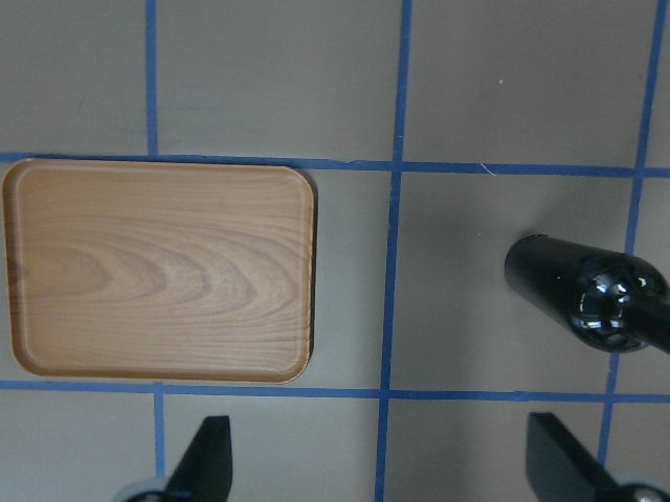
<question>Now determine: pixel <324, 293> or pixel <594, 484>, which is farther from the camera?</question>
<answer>pixel <324, 293></answer>
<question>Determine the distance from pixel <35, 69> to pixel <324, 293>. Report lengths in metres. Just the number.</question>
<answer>0.358</answer>
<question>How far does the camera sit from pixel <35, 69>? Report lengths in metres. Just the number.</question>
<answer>0.470</answer>
